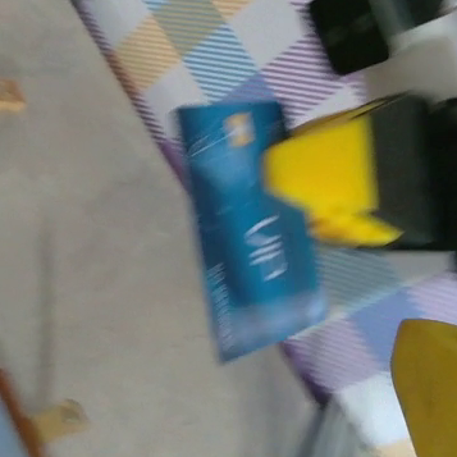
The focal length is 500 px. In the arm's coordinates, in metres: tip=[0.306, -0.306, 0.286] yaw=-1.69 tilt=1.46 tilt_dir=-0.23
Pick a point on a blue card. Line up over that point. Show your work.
Blue card: pixel (252, 233)
Where the gripper would land: left of the image
Gap right in the image ≈ 0.049 m
Gap up in the image ≈ 0.073 m
Image right, in the arm's axes = (cos(yaw), sin(yaw)) = (cos(-1.69), sin(-1.69)) = (-0.119, -0.993)
Image up, in the arm's axes = (-sin(yaw), cos(yaw)) = (0.993, -0.119)
Move = gap right × image right + gap up × image up = 0.049 × (-0.119, -0.993) + 0.073 × (0.993, -0.119) = (0.067, -0.057) m
New position = tip + move = (0.306, -0.306) + (0.067, -0.057) = (0.373, -0.363) m
Distance to move = √(0.067² + (-0.057)²) = 0.088 m
Already lined up (within 0.02 m)? 0.088 ≥ 0.02, so no
